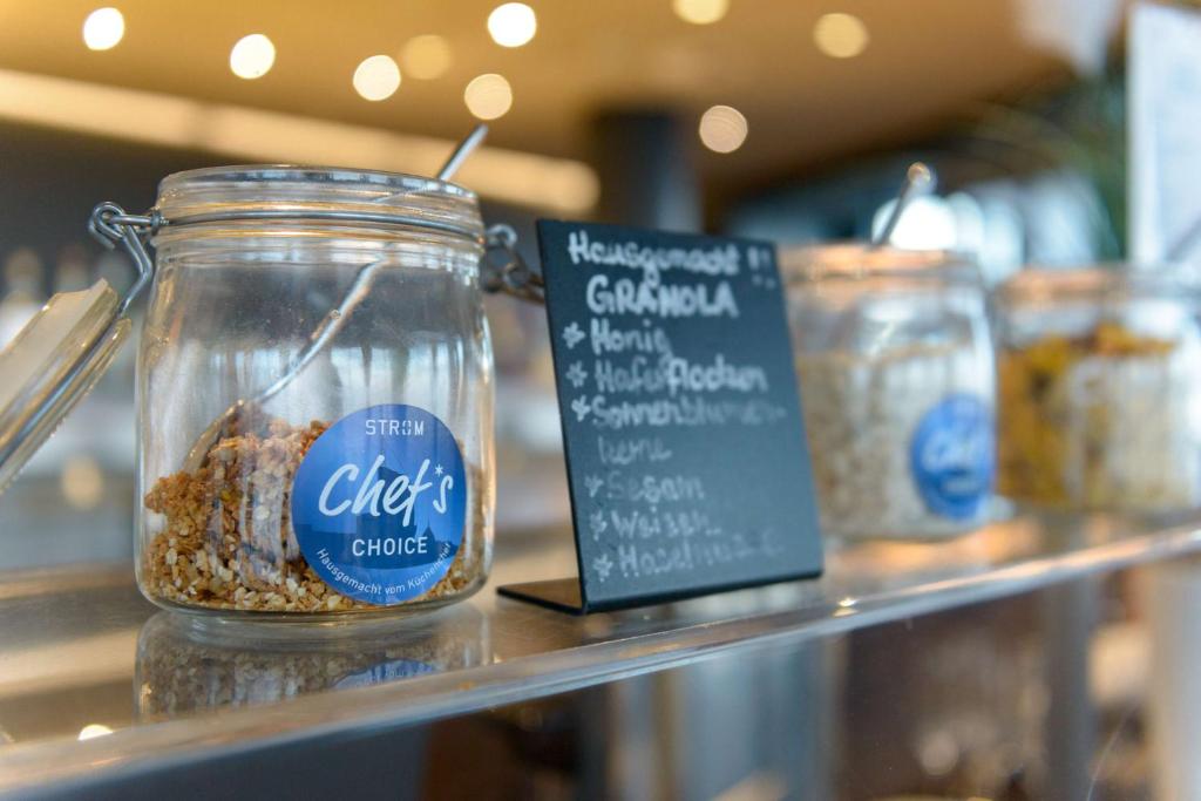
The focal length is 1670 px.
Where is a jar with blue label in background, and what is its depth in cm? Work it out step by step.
Position in the image: (894, 388)
Endpoints: (867, 246), (922, 537)
Size in pixels = √((922 − 867)² + (537 − 246)²) = 296 px
True size ≈ 13.3 cm
Depth = focal length × true size / size in pixels = 1670 × 13.3 / 296 = 75.0 cm
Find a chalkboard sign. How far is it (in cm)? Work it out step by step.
Position in the image: (672, 415)
Endpoints: (648, 232), (698, 592)
Size in pixels = √((698 − 648)² + (592 − 232)²) = 363 px
True size ≈ 13.7 cm
Depth = focal length × true size / size in pixels = 1670 × 13.7 / 363 = 63.0 cm
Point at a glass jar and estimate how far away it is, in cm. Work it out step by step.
Position in the image: (312, 393)
Endpoints: (312, 612), (316, 169)
Size in pixels = √((316 − 312)² + (612 − 169)²) = 443 px
True size ≈ 14.8 cm
Depth = focal length × true size / size in pixels = 1670 × 14.8 / 443 = 55.8 cm
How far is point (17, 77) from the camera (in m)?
0.70
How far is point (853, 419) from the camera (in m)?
0.74
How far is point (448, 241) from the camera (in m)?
0.59
